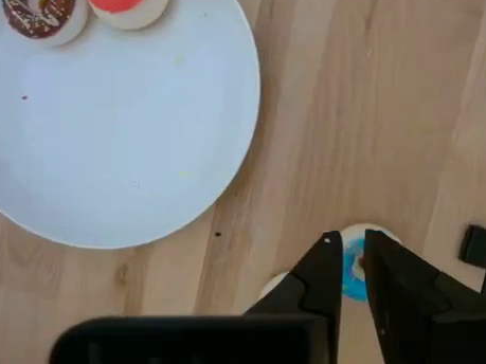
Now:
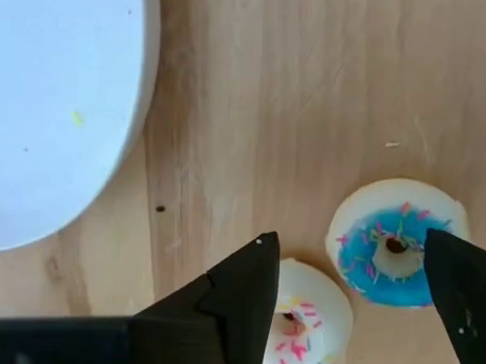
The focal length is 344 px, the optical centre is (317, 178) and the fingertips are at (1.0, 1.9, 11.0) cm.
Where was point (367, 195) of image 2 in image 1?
[352, 230]
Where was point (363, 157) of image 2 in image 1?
[349, 211]
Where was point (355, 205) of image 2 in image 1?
[346, 235]
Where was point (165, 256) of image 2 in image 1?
[212, 267]
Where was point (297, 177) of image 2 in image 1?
[309, 220]
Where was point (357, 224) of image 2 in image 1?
[346, 245]
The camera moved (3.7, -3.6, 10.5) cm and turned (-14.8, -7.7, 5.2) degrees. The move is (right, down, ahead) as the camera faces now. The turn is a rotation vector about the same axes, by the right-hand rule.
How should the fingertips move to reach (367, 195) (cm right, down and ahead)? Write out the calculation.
Match in image 1: (352, 230)
Lens distortion: small
With the camera's turn undone = (352, 230) rotated by (14.8, 7.7, -5.2) degrees = (400, 135)
Parallax in y = 135 − 195 = -60 px
Pixels from centre = 135 − 178 = -43 px
Depth = (focal length × move down − pixels from centre × move ahead) ÷ parallax = (344 × (-3.6) − (-43) × 10.5) ÷ (-60) = (-1238.4 − (-451.5)) ÷ (-60) = -786.9 ÷ (-60) = 13.1 cm
Right of the camera = (x − centre x) × depth ÷ focal length = (367 − 317) × 13.1 ÷ 344 = 1.9 cm
Down from the camera = (y − centre y) × depth ÷ focal length = (195 − 178) × 13.1 ÷ 344 = 0.6 cm
Offset = (right, down, depth) − fingertips = (1.9, 0.6, 13.1) − (1.0, 1.9, 11.0) = (0.9, -1.3, 2.1) cm
Between the fingers? no
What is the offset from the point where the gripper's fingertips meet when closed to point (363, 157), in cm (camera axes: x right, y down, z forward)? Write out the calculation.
Match in image 1: (349, 211)
Lens distortion: small
With the camera's turn undone = (349, 211) rotated by (14.8, 7.7, -5.2) degrees = (396, 116)
Parallax in y = 116 − 157 = -41 px
Pixels from centre = 116 − 178 = -62 px
Depth = (focal length × move down − pixels from centre × move ahead) ÷ parallax = (344 × (-3.6) − (-62) × 10.5) ÷ (-41) = (-1238.4 − (-651)) ÷ (-41) = -587.4 ÷ (-41) = 14.3 cm
Right of the camera = (x − centre x) × depth ÷ focal length = (363 − 317) × 14.3 ÷ 344 = 1.9 cm
Down from the camera = (y − centre y) × depth ÷ focal length = (157 − 178) × 14.3 ÷ 344 = -0.9 cm
Offset = (right, down, depth) − fingertips = (1.9, -0.9, 14.3) − (1.0, 1.9, 11.0) = (0.9, -2.8, 3.3) cm
Between the fingers? no
